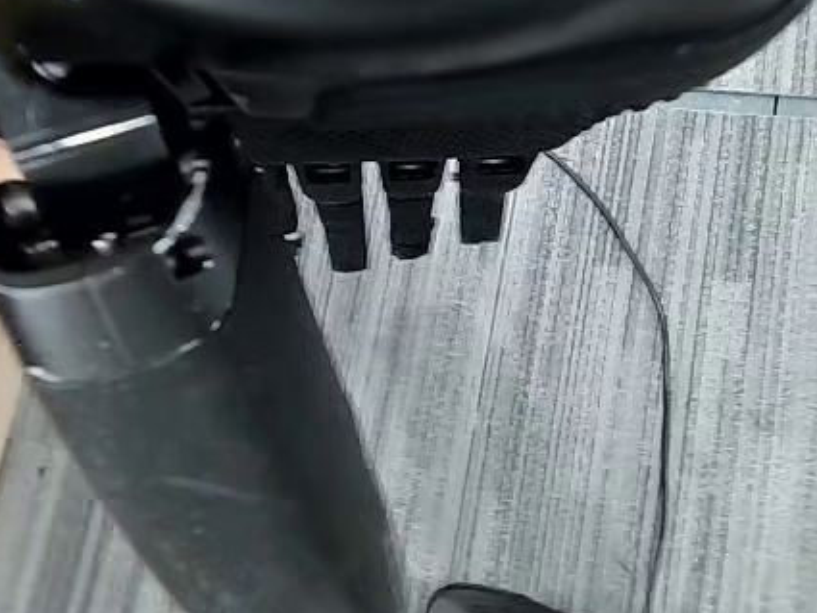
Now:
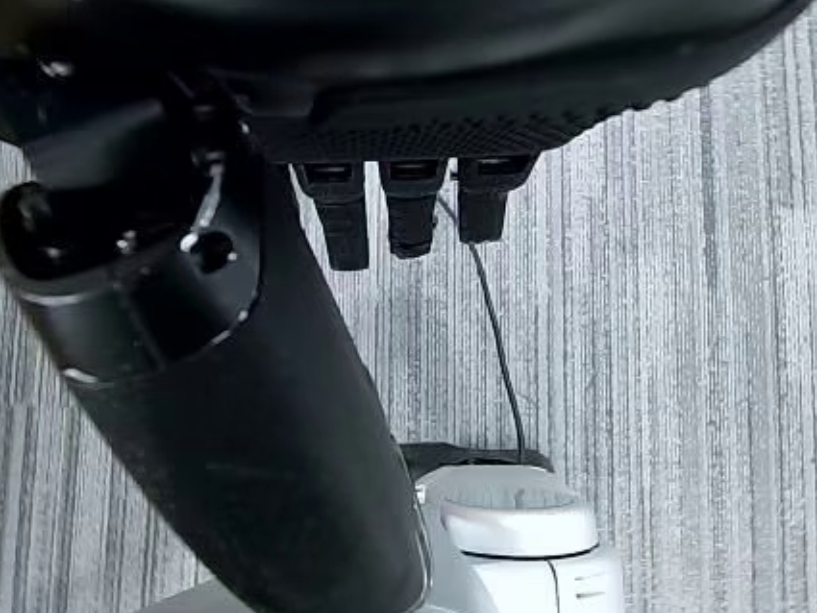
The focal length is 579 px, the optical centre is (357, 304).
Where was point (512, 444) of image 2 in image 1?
[595, 608]
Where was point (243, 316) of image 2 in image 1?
on the gripper
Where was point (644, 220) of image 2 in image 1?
[784, 396]
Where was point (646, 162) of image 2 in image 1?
[795, 334]
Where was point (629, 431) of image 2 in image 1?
out of view
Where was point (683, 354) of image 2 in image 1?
[805, 554]
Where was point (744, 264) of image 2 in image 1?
out of view
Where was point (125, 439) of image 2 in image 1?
on the gripper
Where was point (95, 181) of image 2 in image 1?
on the gripper
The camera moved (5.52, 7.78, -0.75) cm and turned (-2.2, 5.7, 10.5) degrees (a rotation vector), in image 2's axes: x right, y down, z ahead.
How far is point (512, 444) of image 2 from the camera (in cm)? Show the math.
Match in image 1: (595, 608)
Lens distortion: small
Corrected for the turn = (595, 608) rotated by (2.2, -5.7, -10.5) degrees = (573, 529)
Parallax in y = 529 - 444 = 85 px
Pixels from centre = 529 - 304 = 225 px
Depth = (focal length × move down - pixels from centre × move ahead) / parallax = (579 × 7.78 - 225 × (-0.75)) / 85 = (4504.62 - (-168.75)) / 85 = 4673.37 / 85 = 55.0 cm
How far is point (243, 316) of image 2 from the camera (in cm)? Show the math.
Match in image 1: it moves with the camera, so can't triangulate
Depth ≈ 7.0 cm
